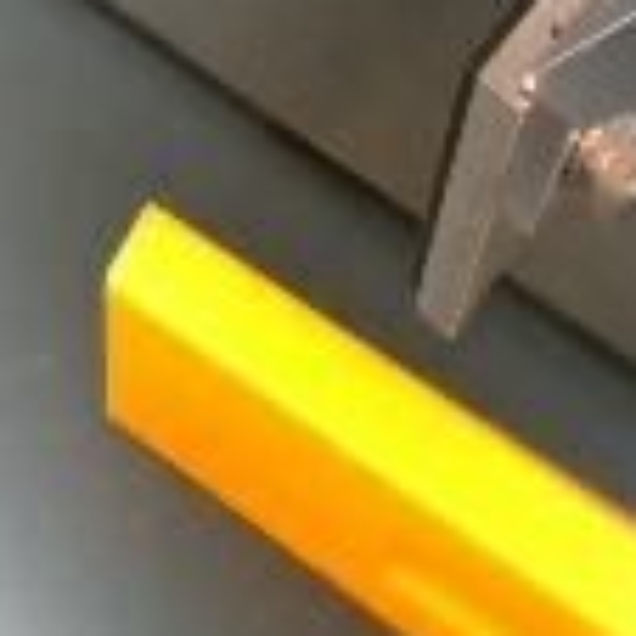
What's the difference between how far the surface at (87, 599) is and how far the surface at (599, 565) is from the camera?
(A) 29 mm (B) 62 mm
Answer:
A
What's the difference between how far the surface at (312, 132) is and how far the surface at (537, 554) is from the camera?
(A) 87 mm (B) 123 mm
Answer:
A
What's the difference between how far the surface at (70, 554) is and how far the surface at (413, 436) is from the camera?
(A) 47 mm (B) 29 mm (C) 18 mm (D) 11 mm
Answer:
B
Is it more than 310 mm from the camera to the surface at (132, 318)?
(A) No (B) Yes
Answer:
A
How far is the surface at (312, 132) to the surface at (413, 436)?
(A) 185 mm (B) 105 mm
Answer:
B
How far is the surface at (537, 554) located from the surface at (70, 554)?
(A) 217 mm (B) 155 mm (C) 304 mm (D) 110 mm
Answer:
D
